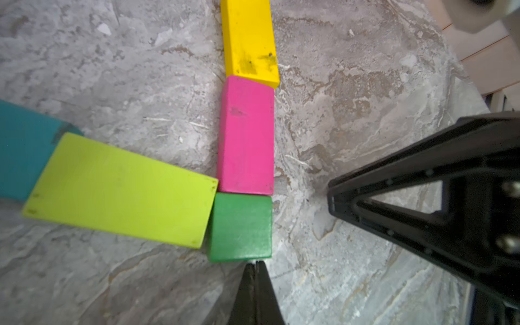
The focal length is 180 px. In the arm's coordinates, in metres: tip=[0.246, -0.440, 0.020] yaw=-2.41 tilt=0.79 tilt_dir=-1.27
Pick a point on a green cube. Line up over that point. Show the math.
Green cube: at (240, 227)
Spot straight below the gripper: (252, 267)
Gap right in the picture ≈ -0.012 m
Gap up in the picture ≈ 0.021 m
Picture right, in the arm's axes = (cos(yaw), sin(yaw)) = (cos(-2.41), sin(-2.41)) = (-0.744, -0.668)
Picture up, in the arm's axes = (-sin(yaw), cos(yaw)) = (0.668, -0.744)
Move = gap right · picture right + gap up · picture up = -0.012 · (-0.744, -0.668) + 0.021 · (0.668, -0.744) = (0.023, -0.008) m
Target = tip + move = (0.246, -0.440) + (0.023, -0.008) = (0.269, -0.448) m
Distance to move = √(0.023² + (-0.008)²) = 0.024 m
Lined up already (within 0.02 m)? 0.024 ≥ 0.02, so no
